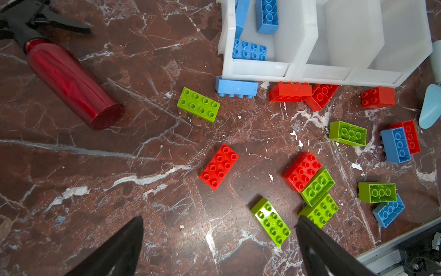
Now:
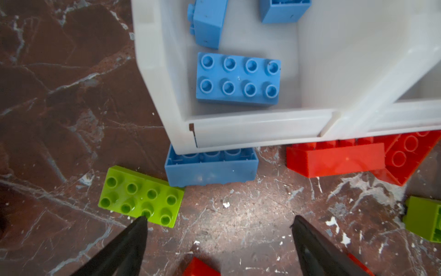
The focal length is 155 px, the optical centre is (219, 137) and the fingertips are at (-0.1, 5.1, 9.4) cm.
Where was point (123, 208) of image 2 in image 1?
[191, 105]
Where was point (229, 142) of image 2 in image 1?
[246, 73]
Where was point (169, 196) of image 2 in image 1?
[214, 103]
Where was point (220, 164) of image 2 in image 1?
[241, 82]
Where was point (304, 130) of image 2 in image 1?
[277, 73]
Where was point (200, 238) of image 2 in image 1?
[225, 134]
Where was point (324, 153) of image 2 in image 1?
[286, 85]
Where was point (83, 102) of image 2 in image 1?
[171, 56]
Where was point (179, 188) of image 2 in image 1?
[218, 102]
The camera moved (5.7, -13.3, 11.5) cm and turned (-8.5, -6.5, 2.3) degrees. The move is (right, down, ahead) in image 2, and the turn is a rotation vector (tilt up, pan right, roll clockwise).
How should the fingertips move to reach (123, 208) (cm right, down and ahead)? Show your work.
In image 1: (191, 105)
Lens distortion: small, but non-square pixels can throw off triangulation
Estimated depth ≈ 12.5 cm
Right of the camera ≈ -7.8 cm
Down from the camera ≈ 5.3 cm
Offset = (right, down, depth) − fingertips = (-7.8, 5.3, 12.5) − (-0.1, 5.1, 9.4) = (-7.7, 0.2, 3.1) cm
Would the fingertips close on that exact spot? no
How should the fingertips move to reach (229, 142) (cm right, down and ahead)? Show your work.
In image 1: (246, 73)
Lens distortion: small, but non-square pixels can throw off triangulation
Estimated depth ≈ 10.6 cm
Right of the camera = (x − centre x) × depth / focal length = (229 − 219) × 10.6 / 155 = 0.7 cm
Down from the camera = (y − centre y) × depth / focal length = (142 − 137) × 10.6 / 155 = 0.3 cm
Offset = (right, down, depth) − fingertips = (0.7, 0.3, 10.6) − (-0.1, 5.1, 9.4) = (0.8, -4.8, 1.2) cm
Would the fingertips close on that exact spot? no
